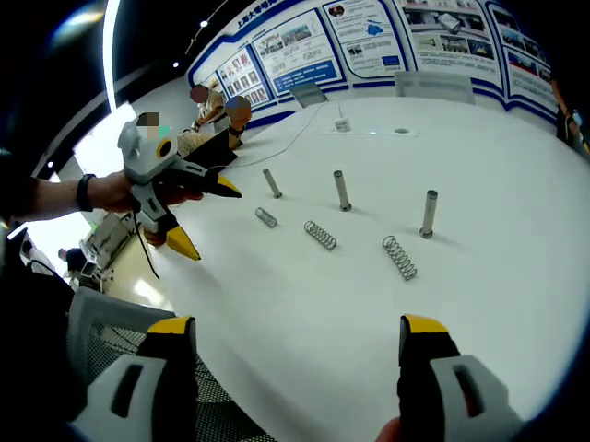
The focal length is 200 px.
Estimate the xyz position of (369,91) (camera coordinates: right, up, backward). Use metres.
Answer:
(0.788, 1.531, -1.673)

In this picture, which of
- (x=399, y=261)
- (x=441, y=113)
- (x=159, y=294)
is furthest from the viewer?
(x=159, y=294)

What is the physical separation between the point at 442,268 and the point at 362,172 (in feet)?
0.716

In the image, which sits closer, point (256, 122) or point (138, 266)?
point (138, 266)

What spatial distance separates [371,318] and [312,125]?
0.683m

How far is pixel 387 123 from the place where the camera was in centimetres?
46.7

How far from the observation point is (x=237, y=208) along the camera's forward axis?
1.244 ft

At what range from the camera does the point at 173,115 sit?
3208 millimetres

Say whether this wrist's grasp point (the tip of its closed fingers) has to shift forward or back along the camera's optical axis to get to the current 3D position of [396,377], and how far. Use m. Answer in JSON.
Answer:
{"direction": "back", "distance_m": 0.020}

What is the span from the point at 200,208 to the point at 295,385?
0.459 metres

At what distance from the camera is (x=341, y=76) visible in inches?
67.17

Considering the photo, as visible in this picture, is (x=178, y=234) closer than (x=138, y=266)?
Yes

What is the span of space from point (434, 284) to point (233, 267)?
0.250 m

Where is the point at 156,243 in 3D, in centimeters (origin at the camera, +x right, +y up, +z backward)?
(-36.4, -4.0, -39.7)

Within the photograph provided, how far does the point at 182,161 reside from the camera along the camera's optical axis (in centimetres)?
24.9

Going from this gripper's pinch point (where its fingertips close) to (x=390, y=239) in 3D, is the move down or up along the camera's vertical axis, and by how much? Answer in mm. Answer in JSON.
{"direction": "up", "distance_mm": 48}

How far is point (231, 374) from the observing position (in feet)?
0.483

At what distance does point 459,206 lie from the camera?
194 mm

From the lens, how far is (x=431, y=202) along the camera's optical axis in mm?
156

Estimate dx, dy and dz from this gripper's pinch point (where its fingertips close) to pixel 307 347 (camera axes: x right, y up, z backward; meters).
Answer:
(0.004, -0.047, -0.027)

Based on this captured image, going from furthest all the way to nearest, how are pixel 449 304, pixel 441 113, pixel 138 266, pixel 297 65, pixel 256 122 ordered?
pixel 256 122 → pixel 138 266 → pixel 297 65 → pixel 441 113 → pixel 449 304

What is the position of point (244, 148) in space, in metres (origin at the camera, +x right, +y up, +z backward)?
(-0.225, 0.331, -0.738)

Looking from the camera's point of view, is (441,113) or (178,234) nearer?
(178,234)

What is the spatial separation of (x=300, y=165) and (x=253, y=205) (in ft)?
0.482

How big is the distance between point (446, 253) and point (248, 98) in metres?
3.562

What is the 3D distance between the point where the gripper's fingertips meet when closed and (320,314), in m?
0.055

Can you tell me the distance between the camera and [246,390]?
13.1 cm
